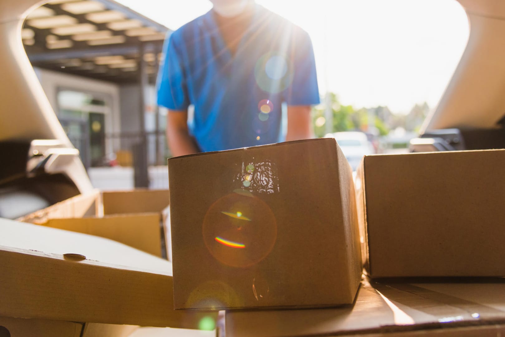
Looking at the picture, what's the actual width of the blue t-shirt? Report lengths in meters.
Answer: about 0.46m
What distance separates the shirt sleeve at pixel (171,79) from the stacked cardboard box at pixel (265,228)? Report lengths in meters.
Answer: about 0.77m
Quick check: width of the stacked cardboard box at pixel (265,228)? Report lengths in meters.
Answer: about 0.32m
From this vantage point, how far off is the open cardboard box at pixel (113,217)? Report lengths in meters.
Answer: about 1.35m
Determine the distance from the open cardboard box at pixel (113,217) to the blue t-shirt at pixel (238,79). Report lengths in meters.
Answer: about 0.52m
